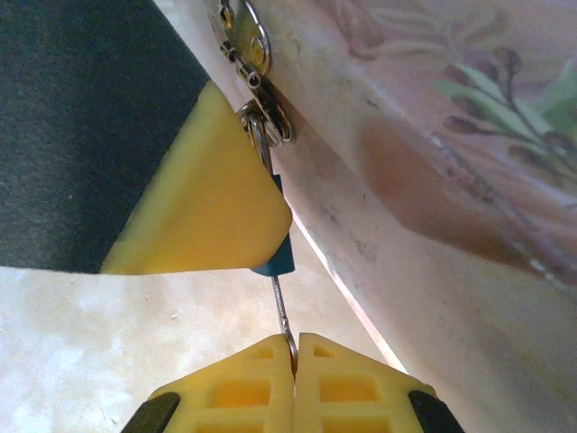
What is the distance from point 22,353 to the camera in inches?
6.22

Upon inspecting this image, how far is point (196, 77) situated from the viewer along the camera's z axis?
5.6 cm

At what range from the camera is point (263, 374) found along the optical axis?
0.071 meters

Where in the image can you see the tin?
(433, 135)

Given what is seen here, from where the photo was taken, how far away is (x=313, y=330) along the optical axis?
0.469ft

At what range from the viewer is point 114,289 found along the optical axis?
0.165m

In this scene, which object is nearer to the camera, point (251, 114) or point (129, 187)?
point (129, 187)

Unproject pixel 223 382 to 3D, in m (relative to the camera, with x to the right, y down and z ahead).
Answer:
(-0.013, 0.032, 0.070)

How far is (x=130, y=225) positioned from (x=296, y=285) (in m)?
0.104

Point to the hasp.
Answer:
[257, 100]

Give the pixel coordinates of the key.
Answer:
[281,311]

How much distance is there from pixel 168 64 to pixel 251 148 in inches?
0.77

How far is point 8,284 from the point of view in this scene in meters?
0.175

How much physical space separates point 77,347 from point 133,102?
5.68 inches

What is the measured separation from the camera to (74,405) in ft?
0.474

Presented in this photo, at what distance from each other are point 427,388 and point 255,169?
53 millimetres

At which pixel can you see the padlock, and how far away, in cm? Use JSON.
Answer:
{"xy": [278, 260], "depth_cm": 8.7}

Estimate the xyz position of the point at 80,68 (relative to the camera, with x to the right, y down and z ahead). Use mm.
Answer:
(-29, -21, 49)

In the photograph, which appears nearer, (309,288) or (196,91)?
(196,91)

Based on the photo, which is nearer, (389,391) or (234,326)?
(389,391)

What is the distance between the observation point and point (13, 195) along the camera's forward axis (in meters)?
0.049
